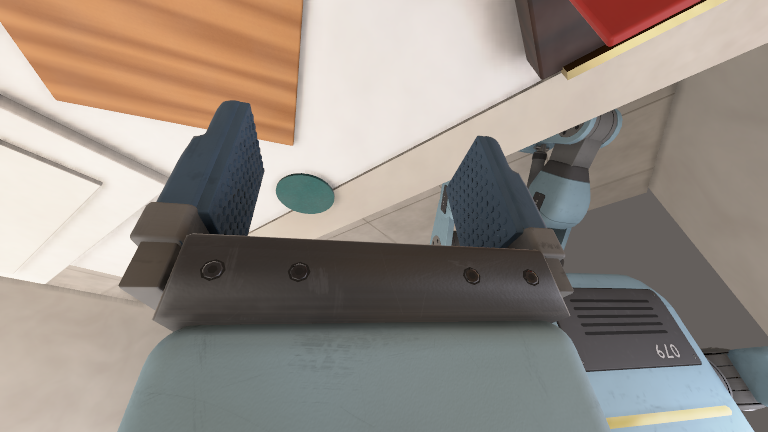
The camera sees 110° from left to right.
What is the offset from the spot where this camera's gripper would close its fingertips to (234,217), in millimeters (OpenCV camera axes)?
(-44, 30, -34)

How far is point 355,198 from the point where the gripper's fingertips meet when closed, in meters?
0.369

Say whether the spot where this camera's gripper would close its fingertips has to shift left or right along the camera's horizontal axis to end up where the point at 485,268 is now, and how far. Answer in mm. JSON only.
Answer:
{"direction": "right", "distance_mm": 35}

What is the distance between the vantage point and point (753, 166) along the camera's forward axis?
39.98 inches

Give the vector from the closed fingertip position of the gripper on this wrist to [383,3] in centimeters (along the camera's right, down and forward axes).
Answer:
(0.8, -17.4, 13.1)

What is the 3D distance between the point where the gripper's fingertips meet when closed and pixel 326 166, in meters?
0.318

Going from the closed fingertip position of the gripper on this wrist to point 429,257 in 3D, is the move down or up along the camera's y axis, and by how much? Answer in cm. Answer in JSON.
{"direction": "down", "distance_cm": 4.0}

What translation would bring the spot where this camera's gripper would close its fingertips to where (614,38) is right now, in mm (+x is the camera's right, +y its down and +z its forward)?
(125, -61, 10)

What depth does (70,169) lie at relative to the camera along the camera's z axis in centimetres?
37.8

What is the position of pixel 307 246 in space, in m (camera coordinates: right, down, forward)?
(-0.019, 0.007, 0.066)

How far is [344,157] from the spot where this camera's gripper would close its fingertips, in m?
0.300

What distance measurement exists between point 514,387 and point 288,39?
0.327 meters

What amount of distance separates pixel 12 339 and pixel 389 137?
3.800 metres

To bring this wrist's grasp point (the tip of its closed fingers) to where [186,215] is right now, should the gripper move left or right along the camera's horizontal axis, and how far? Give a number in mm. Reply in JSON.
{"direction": "left", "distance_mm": 43}

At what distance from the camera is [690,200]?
1459 millimetres

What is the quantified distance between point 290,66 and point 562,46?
0.272m

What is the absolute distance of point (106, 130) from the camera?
35.3 centimetres

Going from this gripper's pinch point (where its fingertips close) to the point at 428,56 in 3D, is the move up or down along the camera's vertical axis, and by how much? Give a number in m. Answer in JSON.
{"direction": "up", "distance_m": 0.148}

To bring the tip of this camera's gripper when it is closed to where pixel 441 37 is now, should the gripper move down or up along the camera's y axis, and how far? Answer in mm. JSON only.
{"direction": "up", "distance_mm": 160}

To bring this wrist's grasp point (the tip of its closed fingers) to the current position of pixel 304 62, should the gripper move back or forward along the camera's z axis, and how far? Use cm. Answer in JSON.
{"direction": "forward", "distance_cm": 17.1}
